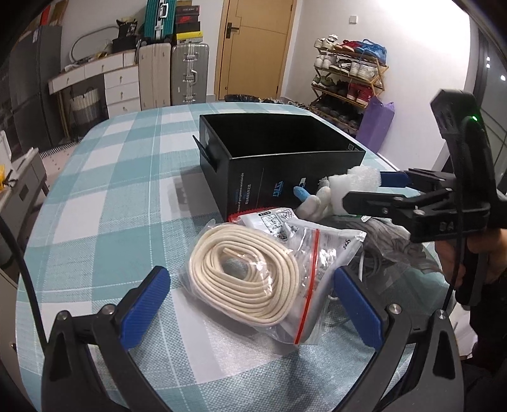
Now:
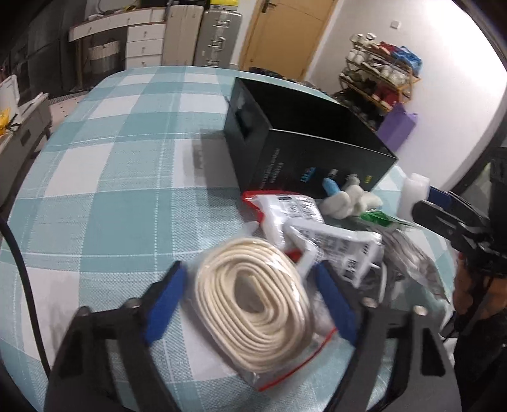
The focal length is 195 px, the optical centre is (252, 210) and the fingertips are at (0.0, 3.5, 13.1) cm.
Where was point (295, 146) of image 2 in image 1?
[257, 168]
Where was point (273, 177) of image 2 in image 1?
[246, 198]
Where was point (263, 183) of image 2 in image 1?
[239, 205]
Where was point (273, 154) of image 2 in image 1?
[240, 179]
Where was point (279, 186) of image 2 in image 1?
[254, 205]
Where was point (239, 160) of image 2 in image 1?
[215, 188]
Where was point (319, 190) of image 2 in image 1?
[294, 200]
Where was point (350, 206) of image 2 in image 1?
[324, 207]
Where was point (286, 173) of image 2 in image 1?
[257, 193]
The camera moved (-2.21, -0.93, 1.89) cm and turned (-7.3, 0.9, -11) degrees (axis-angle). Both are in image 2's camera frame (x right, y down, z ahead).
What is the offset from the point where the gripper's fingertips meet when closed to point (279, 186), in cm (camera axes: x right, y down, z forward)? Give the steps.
Same point in image 1: (254, 205)
Lens distortion: small
Corrected for the turn = (254, 205) rotated by (7.3, -0.9, 11) degrees = (254, 180)
Disparity in x = 254 − 279 = -25 px
Pixels from centre = 254 − 252 = 2 px
Depth = (focal length × move right − pixels from centre × move ahead) / disparity = (195 × (-2.21) − 2 × 1.89) / (-25) = (-430.95 − 3.78) / (-25) = -434.73 / (-25) = 17.4 cm
Right of the camera = (x − centre x) × depth / focal length = (279 − 252) × 17.4 / 195 = 2.4 cm
Down from the camera = (y − centre y) × depth / focal length = (186 − 210) × 17.4 / 195 = -2.1 cm
From the fingertips = (right, down, depth) − fingertips = (2.4, -2.1, 17.4) − (0.0, 3.5, 13.1) = (2.4, -5.6, 4.3) cm
Would the fingertips close on that exact spot? no
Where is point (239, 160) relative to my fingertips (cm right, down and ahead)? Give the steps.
Same point in image 1: (215, 188)
Lens distortion: small
Corrected for the turn = (215, 188) rotated by (7.3, -0.9, 11) degrees = (218, 155)
Disparity in x = 218 − 239 = -21 px
Pixels from centre = 218 − 252 = -34 px
Depth = (focal length × move right − pixels from centre × move ahead) / disparity = (195 × (-2.21) − (-34) × 1.89) / (-21) = (-430.95 − (-64.26)) / (-21) = -366.69 / (-21) = 17.5 cm
Right of the camera ≈ -1.2 cm
Down from the camera ≈ -4.7 cm
From the fingertips = (right, down, depth) − fingertips = (-1.2, -4.7, 17.5) − (0.0, 3.5, 13.1) = (-1.2, -8.2, 4.4) cm
Would the fingertips close on that exact spot? no
